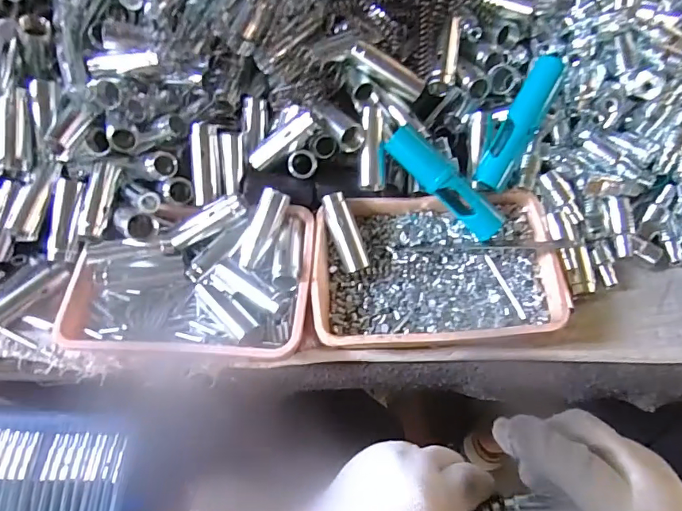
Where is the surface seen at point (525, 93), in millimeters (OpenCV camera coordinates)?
(159, -139, 394)

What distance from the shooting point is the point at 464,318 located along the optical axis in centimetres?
38.7

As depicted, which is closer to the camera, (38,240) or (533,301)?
(533,301)

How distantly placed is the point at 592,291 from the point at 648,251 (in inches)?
2.76

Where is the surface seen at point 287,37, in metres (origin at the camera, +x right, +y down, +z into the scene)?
(-0.048, -0.197, 0.432)

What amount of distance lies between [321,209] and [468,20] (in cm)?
22.2

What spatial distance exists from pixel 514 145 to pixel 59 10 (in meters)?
0.418

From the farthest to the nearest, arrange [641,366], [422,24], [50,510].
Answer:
[50,510] > [422,24] > [641,366]

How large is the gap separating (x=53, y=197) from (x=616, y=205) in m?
0.494

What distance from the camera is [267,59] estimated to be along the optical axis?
431mm

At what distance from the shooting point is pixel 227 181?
433 mm

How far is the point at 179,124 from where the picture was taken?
0.438 meters

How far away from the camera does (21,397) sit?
23.08 inches

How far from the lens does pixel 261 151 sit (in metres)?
0.425

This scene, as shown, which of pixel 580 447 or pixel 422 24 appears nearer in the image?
pixel 580 447

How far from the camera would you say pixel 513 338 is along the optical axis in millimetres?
377

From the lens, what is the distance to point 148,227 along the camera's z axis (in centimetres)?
40.8

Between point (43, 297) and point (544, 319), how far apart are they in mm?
440

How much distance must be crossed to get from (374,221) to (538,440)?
0.251 metres

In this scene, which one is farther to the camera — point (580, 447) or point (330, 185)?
point (330, 185)

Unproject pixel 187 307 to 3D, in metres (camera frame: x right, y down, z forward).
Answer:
(-0.133, 0.045, 0.424)

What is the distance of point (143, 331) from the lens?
1.348 feet

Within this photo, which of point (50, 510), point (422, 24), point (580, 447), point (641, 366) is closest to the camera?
point (580, 447)
